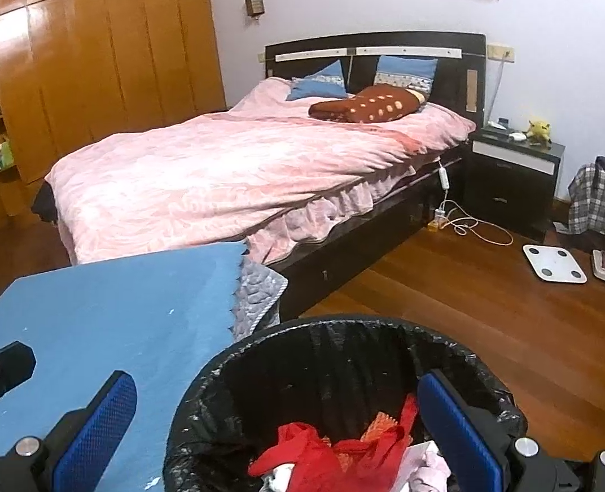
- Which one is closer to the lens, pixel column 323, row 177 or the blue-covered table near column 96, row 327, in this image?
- The blue-covered table near column 96, row 327.
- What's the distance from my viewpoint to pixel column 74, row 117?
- 2.48 m.
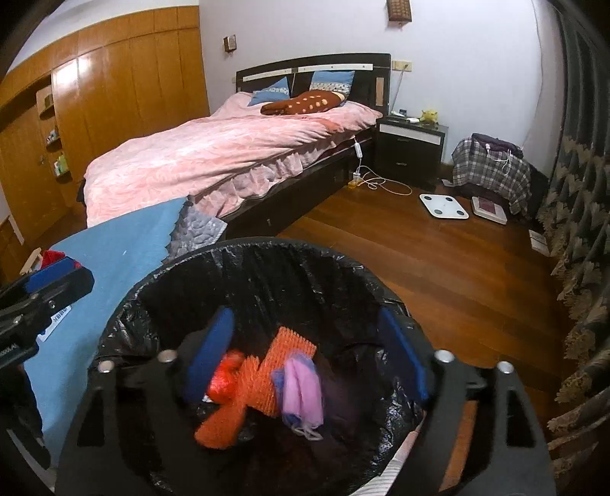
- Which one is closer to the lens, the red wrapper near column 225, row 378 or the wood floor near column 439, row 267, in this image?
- The red wrapper.
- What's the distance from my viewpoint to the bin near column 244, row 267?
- 0.32 m.
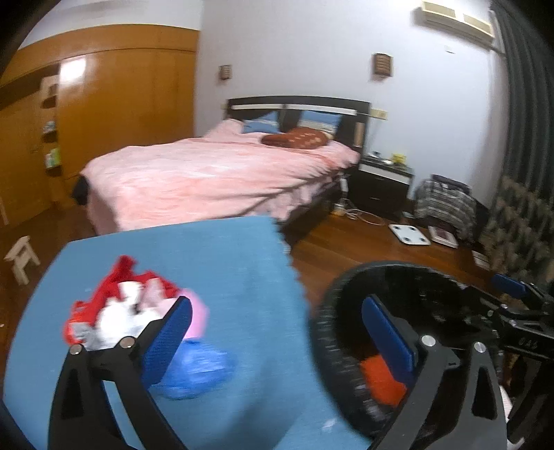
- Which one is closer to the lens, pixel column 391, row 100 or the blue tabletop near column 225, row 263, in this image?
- The blue tabletop near column 225, row 263.
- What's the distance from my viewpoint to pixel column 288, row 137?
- 1.51 m.
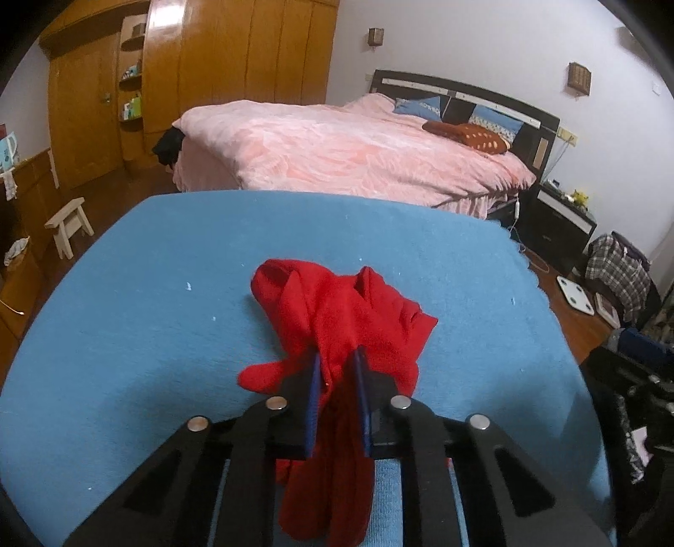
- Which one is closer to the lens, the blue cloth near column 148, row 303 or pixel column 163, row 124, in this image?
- The blue cloth near column 148, row 303.
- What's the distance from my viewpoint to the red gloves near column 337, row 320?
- 0.12 m.
